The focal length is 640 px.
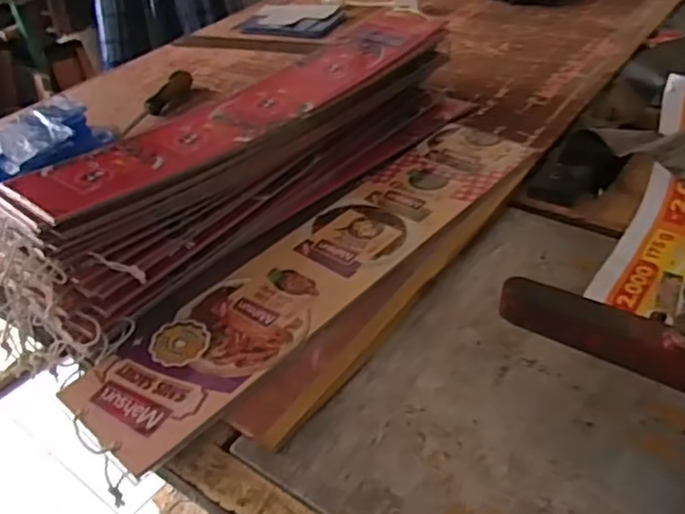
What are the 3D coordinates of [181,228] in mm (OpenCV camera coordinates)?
(-154, -27, 616)

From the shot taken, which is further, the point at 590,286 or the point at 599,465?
the point at 590,286

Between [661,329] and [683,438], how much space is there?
3.83 inches

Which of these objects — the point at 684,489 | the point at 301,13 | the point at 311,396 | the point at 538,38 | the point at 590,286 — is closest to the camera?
the point at 684,489

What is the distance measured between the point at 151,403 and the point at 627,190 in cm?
53.6

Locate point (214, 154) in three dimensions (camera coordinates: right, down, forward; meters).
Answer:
(-0.126, -0.102, 0.638)

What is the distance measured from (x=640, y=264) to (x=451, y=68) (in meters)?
0.464

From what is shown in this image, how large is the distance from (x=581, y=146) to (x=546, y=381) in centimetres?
32.8

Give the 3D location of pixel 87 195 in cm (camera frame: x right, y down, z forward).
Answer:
(-22.1, -5.4, 56.0)

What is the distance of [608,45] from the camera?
997mm

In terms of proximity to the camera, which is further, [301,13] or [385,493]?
[301,13]

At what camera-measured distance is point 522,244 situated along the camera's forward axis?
2.175 feet

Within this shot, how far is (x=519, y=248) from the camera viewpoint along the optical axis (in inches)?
25.94

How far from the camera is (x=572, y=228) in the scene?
2.207ft

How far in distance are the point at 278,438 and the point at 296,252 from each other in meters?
0.221

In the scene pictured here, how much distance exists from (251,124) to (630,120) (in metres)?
0.462

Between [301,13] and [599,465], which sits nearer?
[599,465]

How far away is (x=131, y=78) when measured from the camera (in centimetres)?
113.7

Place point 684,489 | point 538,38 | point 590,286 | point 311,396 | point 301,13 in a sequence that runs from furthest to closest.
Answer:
point 301,13
point 538,38
point 590,286
point 311,396
point 684,489

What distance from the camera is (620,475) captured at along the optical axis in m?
0.453

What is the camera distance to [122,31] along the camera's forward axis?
2159mm

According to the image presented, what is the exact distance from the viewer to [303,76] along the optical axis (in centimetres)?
77.8

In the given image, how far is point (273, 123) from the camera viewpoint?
0.680 meters
